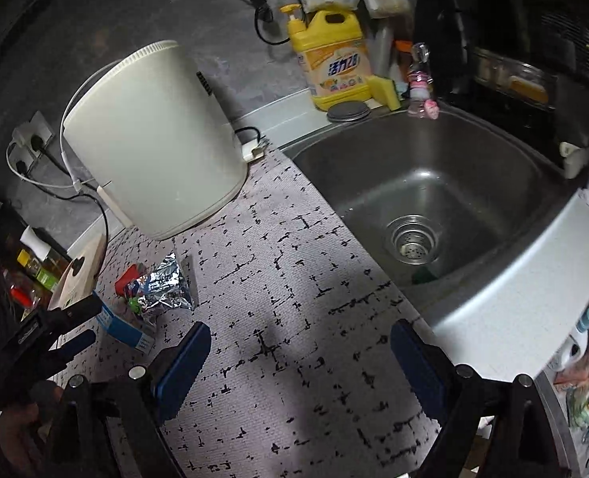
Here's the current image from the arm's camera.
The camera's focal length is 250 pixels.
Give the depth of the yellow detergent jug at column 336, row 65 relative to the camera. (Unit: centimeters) 38.0cm
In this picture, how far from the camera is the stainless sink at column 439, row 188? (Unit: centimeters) 42.2cm
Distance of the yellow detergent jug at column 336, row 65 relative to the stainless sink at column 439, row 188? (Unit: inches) 12.5in
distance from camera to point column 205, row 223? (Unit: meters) 0.338m
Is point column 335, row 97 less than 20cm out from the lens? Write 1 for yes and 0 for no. 0
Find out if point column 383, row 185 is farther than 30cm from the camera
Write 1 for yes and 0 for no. 1
